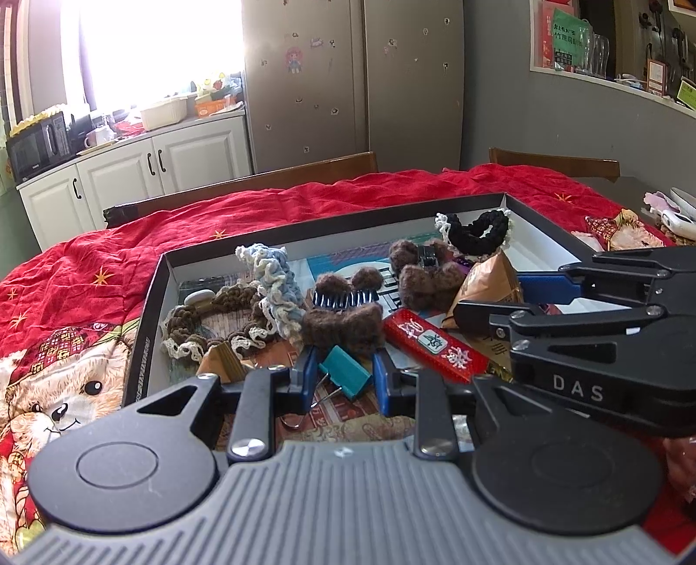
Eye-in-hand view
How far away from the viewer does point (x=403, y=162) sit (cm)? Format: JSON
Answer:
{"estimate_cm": 128.2}
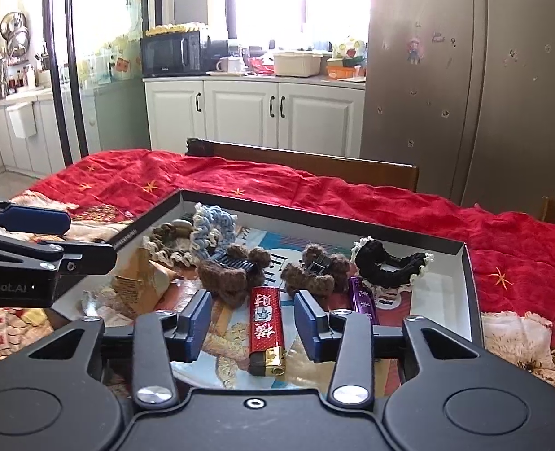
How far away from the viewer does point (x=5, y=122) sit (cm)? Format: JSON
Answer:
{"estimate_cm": 231.4}
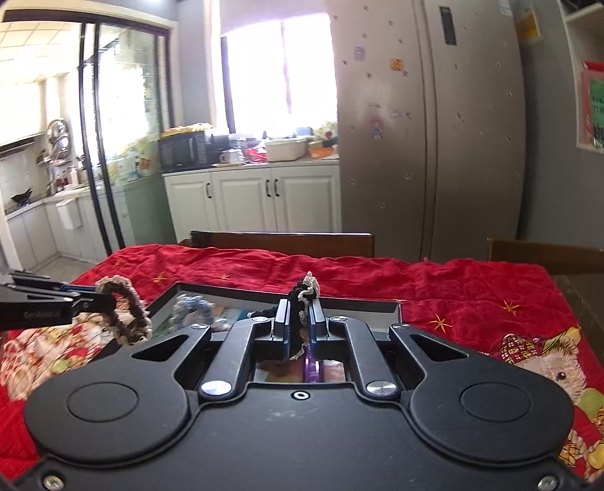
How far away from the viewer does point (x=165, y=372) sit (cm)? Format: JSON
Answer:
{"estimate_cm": 5.7}
